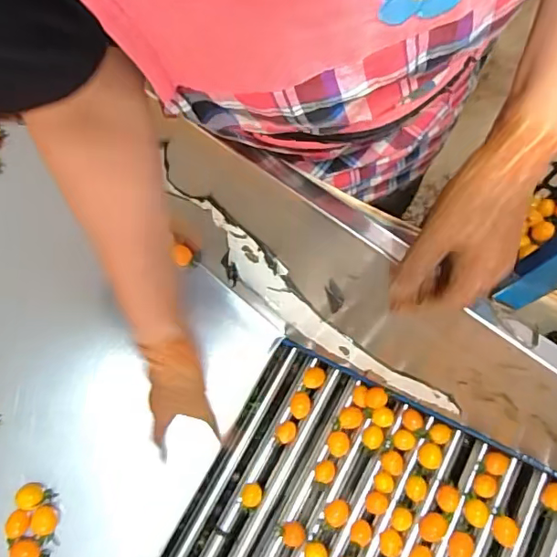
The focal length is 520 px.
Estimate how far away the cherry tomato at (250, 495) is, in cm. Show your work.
Edges: (252, 482), (252, 509)
Real span ≈ 3.2 cm
Span in the image = 509 - 482 = 27 px
Depth = focal length × real span / span in the image = 520 × 3.2 / 27 = 61.6 cm
